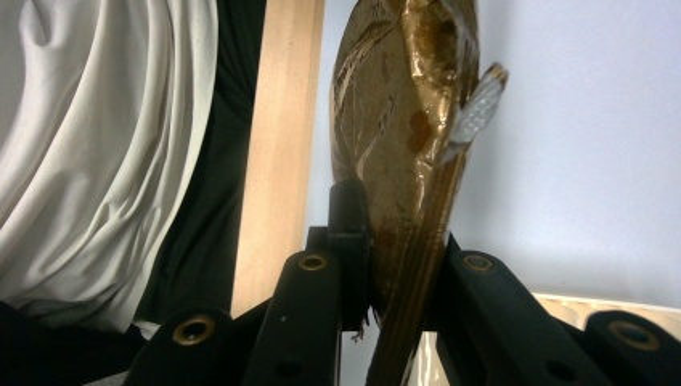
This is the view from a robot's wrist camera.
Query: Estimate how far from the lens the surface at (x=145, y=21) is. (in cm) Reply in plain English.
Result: The camera is separated from the surface at (x=145, y=21) by 29.8 cm.
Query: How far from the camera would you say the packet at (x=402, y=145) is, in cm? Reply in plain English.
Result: Judging by eye, the packet at (x=402, y=145) is 7.7 cm from the camera.
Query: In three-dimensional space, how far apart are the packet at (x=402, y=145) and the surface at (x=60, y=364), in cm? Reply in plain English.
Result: In the real scene, the packet at (x=402, y=145) and the surface at (x=60, y=364) are separated by 38.2 cm, point to point.
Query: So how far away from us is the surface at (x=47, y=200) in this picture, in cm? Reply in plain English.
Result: The distance between the lens and the surface at (x=47, y=200) is 24.5 cm.
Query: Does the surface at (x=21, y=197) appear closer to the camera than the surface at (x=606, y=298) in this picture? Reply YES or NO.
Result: YES
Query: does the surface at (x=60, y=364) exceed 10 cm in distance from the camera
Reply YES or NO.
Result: YES
